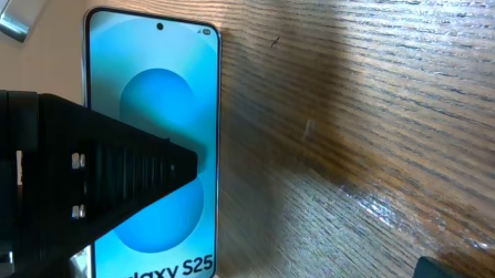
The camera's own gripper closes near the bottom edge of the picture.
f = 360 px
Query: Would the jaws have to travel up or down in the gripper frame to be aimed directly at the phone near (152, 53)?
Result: Go up.
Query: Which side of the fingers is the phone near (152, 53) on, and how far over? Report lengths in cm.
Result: It's 4.3 cm to the left.
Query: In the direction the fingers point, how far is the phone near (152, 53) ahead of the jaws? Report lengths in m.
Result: It's 0.095 m.
